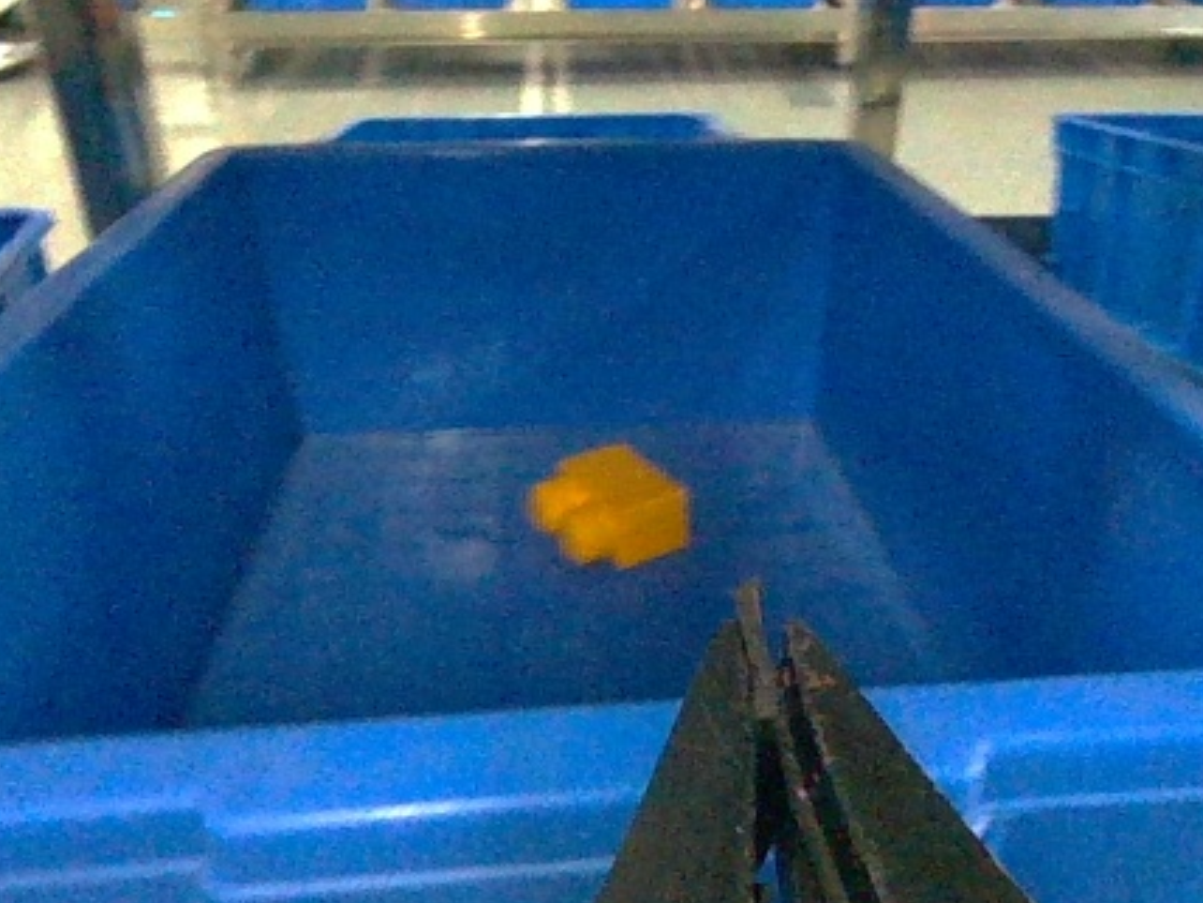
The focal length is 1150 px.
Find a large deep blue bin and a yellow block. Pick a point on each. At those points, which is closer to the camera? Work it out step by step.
Large deep blue bin: pixel (231, 797), depth ≈ 16.9 cm
Yellow block: pixel (608, 502), depth ≈ 55.3 cm
Depths: 16.9 < 55.3
Closer to the camera: large deep blue bin
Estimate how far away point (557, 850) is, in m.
0.171
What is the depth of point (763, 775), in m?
0.096
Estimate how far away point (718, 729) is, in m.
0.083
